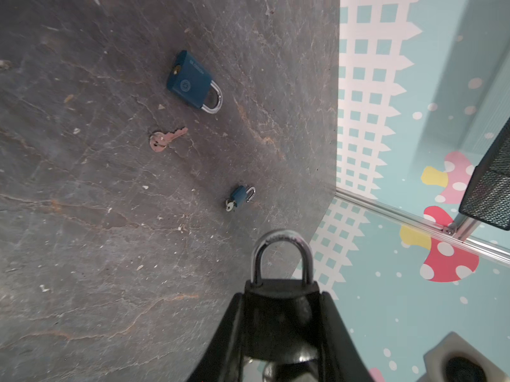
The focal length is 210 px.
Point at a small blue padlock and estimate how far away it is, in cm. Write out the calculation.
Location: (190, 81)
Edge pixels: (173, 65), (218, 110)
Span in the image = √((218 − 173)² + (110 − 65)²) = 64 px
Physical span ≈ 6.4 cm
Depth = focal length × physical span ÷ span in the image = 210 × 6.4 ÷ 64 = 21.0 cm
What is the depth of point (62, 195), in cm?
16.4
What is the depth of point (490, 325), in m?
0.589
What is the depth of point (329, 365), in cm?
6.2
